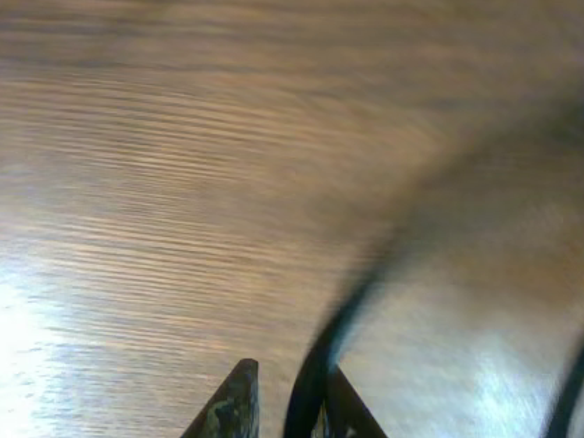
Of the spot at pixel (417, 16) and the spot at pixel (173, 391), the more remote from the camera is the spot at pixel (173, 391).
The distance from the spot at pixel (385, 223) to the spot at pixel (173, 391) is 0.11 m.
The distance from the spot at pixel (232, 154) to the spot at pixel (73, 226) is 0.06 m.
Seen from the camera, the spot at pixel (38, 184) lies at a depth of 0.16 m.
